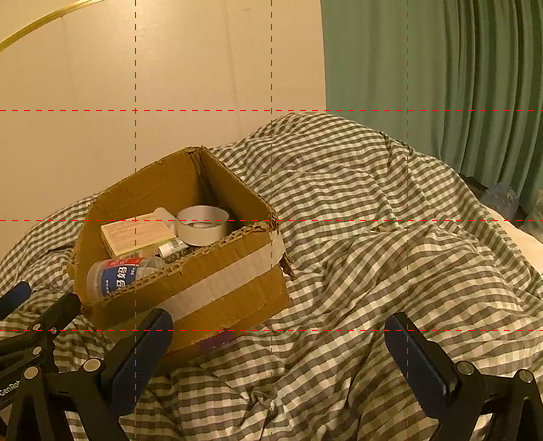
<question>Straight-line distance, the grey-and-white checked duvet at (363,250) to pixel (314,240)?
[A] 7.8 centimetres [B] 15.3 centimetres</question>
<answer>A</answer>
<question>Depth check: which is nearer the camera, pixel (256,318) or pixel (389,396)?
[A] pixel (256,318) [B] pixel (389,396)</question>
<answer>B</answer>
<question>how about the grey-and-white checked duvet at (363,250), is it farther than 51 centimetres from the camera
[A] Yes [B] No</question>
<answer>B</answer>
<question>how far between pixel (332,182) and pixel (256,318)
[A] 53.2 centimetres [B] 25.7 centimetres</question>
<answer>B</answer>
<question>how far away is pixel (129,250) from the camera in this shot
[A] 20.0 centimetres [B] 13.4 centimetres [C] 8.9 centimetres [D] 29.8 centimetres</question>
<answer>D</answer>
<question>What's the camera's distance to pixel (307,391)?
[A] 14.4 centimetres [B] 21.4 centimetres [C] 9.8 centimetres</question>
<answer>B</answer>
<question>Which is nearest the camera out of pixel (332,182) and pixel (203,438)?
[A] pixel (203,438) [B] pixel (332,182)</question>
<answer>A</answer>
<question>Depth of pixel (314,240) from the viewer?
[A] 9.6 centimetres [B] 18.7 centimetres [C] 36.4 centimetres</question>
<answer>C</answer>
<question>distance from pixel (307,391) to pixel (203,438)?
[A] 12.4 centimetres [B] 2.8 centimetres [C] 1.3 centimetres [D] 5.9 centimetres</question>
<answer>A</answer>
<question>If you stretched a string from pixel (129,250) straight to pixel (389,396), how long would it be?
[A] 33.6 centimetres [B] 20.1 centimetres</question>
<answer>A</answer>
